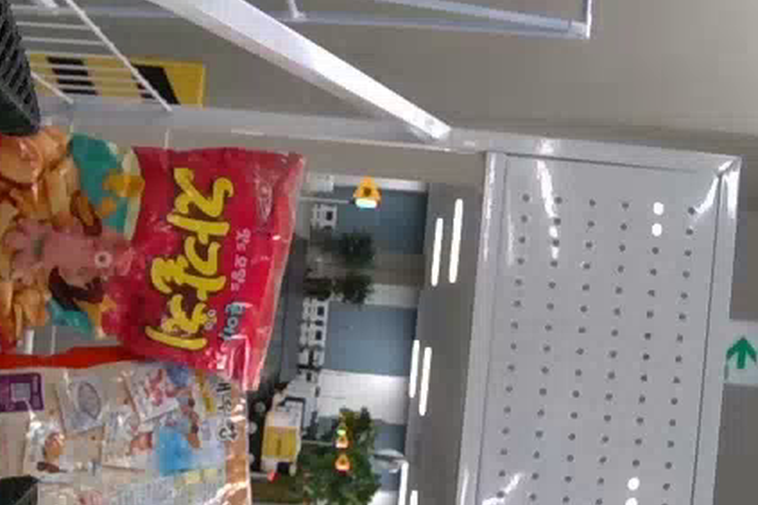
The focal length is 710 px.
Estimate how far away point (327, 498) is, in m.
8.089
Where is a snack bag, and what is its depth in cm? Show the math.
Pixel: (151, 248)
Edge pixels: (111, 335), (140, 147)
Size in pixels = sqrt((140 - 111)^2 + (335 - 147)^2) = 190 px
Physical size ≈ 12.9 cm
Depth = focal length * physical size / size in pixels = 710 * 12.9 / 190 = 48.2 cm
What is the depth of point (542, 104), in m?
1.527
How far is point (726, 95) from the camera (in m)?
1.497
